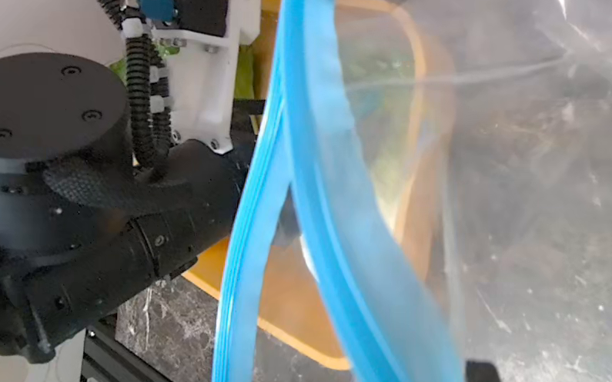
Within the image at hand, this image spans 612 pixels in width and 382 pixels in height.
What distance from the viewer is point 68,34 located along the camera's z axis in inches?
29.87

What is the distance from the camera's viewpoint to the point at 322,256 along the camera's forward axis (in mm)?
90

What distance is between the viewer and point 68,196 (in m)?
0.225

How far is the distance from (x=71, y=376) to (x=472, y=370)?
34.19 inches

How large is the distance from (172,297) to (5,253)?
476 millimetres

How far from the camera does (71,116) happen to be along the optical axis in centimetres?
23.2

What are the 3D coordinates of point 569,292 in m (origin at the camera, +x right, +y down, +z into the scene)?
(0.175, 0.066, 0.328)

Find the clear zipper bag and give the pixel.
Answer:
(566, 162)

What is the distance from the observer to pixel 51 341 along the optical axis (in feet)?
0.900

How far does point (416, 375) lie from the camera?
8.3cm

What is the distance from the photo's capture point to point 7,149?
218 millimetres

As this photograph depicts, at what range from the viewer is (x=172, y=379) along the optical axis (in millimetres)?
706

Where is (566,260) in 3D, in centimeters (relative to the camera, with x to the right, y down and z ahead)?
(17.4, 4.7, 32.7)
